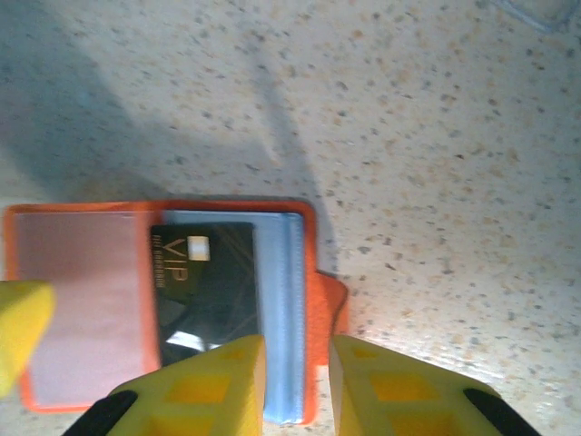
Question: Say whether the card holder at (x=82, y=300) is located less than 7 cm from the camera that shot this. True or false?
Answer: False.

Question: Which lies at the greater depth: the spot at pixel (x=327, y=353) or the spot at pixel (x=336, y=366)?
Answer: The spot at pixel (x=327, y=353).

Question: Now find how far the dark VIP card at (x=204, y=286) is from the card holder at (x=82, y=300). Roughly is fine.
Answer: About 7 cm.

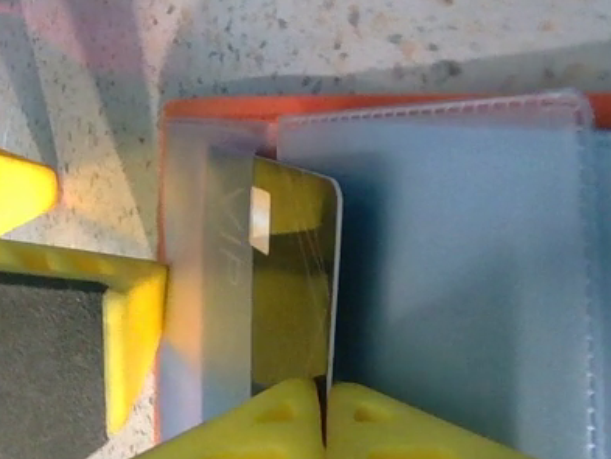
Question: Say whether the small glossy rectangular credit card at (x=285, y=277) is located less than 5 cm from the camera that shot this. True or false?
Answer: False.

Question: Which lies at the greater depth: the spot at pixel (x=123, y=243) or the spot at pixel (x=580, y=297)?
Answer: The spot at pixel (x=123, y=243).

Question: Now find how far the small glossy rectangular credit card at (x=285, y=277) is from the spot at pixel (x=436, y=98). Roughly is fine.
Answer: About 4 cm.

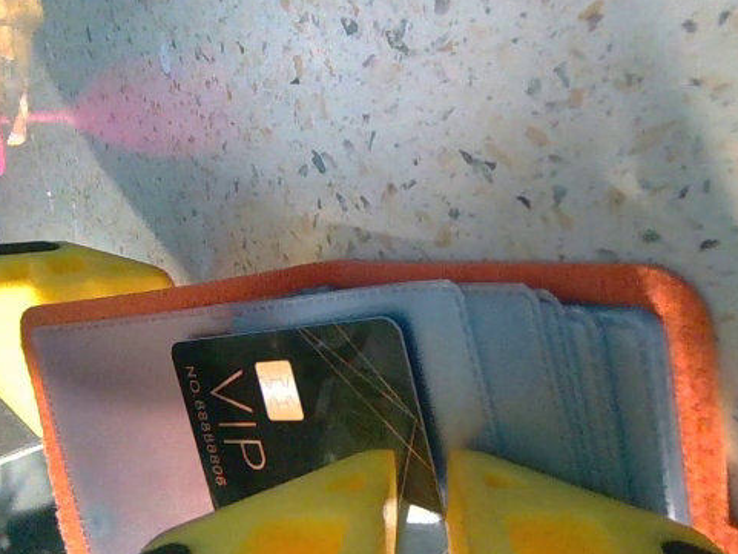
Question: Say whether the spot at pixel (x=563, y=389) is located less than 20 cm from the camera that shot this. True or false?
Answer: True.

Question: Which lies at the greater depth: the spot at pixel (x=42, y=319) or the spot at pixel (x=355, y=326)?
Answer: The spot at pixel (x=42, y=319).

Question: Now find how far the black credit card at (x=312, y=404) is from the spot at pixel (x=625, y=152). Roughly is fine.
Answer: About 6 cm.

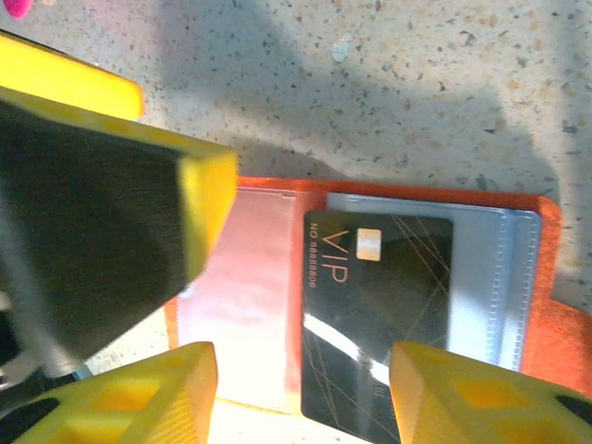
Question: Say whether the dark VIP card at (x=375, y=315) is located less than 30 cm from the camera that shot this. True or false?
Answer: True.

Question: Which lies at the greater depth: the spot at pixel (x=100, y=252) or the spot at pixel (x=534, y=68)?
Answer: The spot at pixel (x=534, y=68).

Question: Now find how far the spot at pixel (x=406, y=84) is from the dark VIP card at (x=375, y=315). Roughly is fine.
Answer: About 8 cm.

